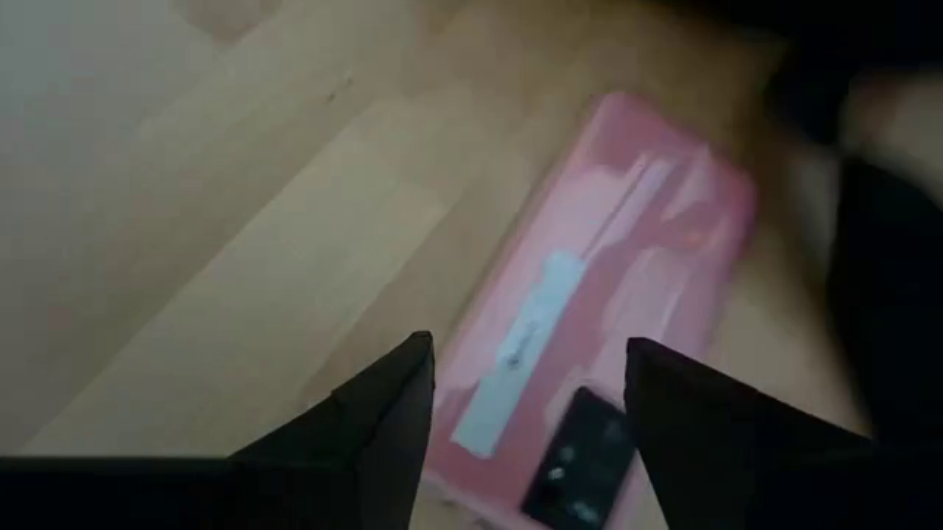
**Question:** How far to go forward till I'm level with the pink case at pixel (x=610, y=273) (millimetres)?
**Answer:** Around 67 millimetres.

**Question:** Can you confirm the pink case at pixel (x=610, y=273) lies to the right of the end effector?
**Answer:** Yes.

